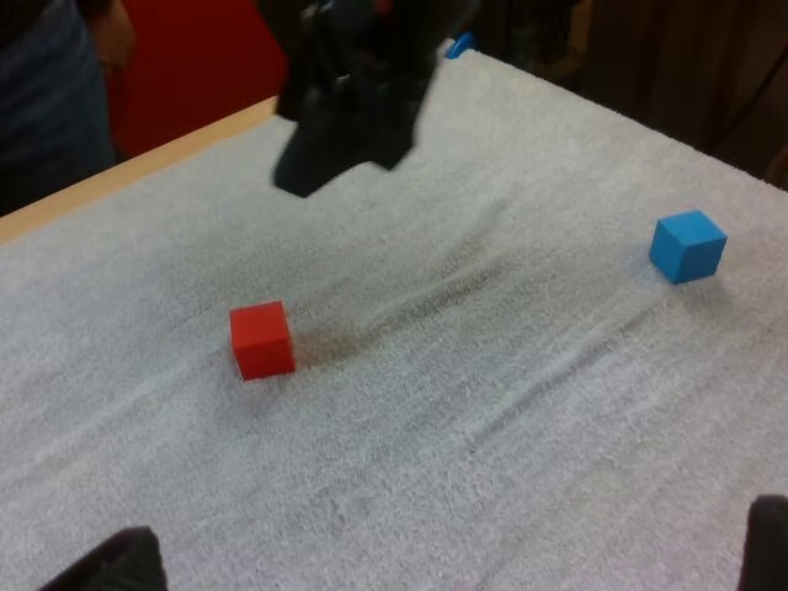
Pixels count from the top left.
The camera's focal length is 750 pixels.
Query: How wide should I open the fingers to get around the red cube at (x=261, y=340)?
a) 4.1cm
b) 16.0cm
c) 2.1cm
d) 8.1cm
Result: a)
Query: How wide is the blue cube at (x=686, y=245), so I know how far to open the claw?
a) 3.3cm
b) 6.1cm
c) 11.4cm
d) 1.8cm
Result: b)
